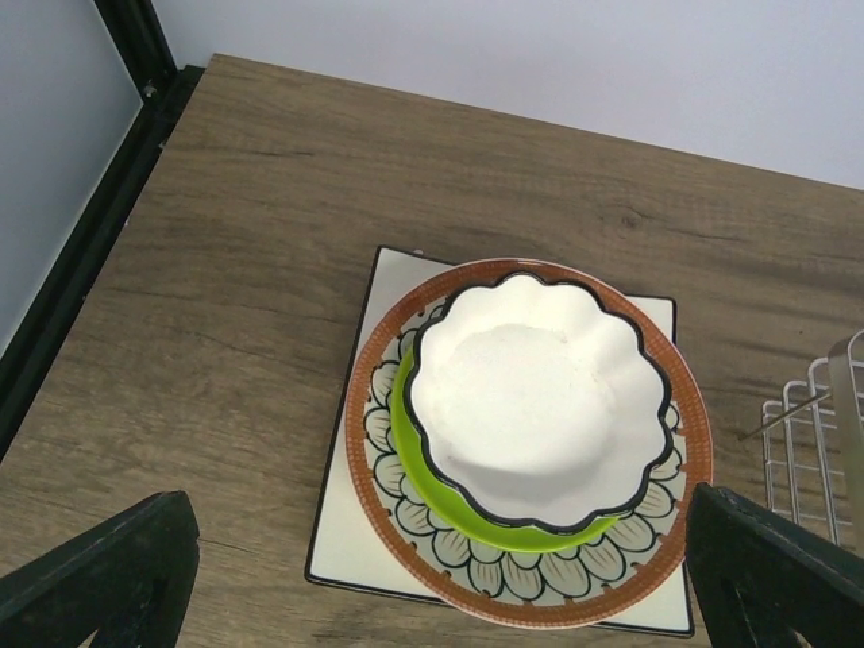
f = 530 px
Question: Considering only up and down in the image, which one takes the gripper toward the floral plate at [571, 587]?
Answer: down

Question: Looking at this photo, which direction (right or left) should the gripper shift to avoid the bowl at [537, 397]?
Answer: left

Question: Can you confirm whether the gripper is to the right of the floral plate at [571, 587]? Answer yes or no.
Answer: No.

